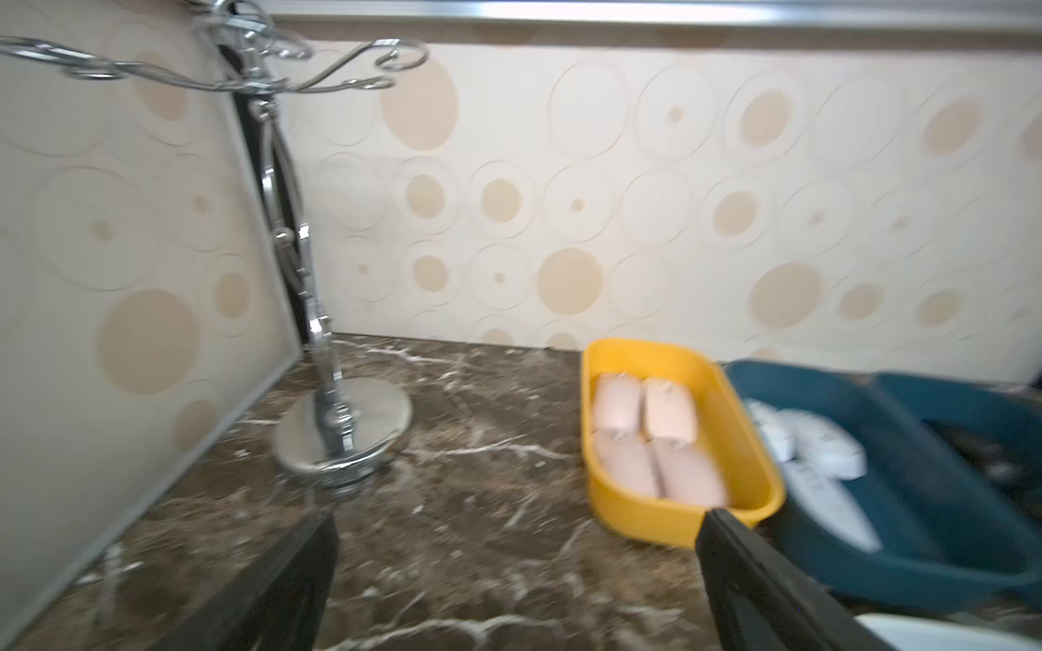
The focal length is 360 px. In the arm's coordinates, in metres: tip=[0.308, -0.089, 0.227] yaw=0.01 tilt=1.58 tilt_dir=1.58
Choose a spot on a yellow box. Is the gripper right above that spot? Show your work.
Yellow box: at (656, 521)
Where the gripper would land: below the picture
Offset right in the picture ~ 0.124 m
Offset up in the picture ~ 0.136 m
Picture right, in the arm's axes = (cos(yaw), sin(yaw)) = (cos(0.01), sin(0.01)) = (1.000, 0.010)
Picture up, in the arm's axes = (-sin(yaw), cos(yaw)) = (-0.010, 1.000)
Move = offset right * picture right + offset up * picture up = 0.124 * (1.000, 0.010) + 0.136 * (-0.010, 1.000) = (0.123, 0.137) m
Goal = tip + move = (0.308, -0.089) + (0.123, 0.137) = (0.431, 0.048) m
Length of the move = sqrt(0.123**2 + 0.137**2) = 0.184 m
Lined up (within 0.02 m)? 0.184 >= 0.02, so no
